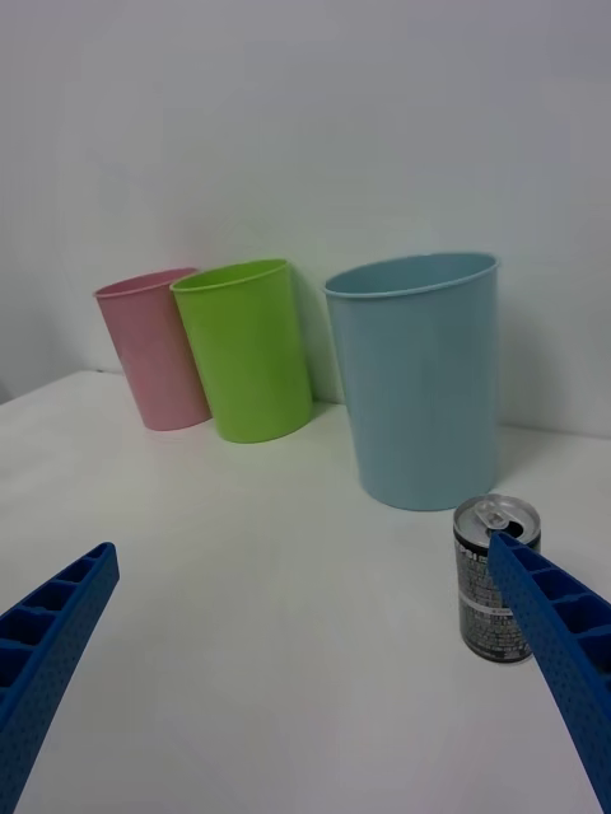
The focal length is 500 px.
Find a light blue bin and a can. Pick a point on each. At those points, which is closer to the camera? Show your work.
Light blue bin: pixel (419, 360), depth ≈ 42.7 cm
Can: pixel (484, 620), depth ≈ 31.9 cm
Compare the depths: 31.9 < 42.7
Answer: can
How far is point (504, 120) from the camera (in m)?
0.479
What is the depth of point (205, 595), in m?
0.445
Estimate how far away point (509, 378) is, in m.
0.585
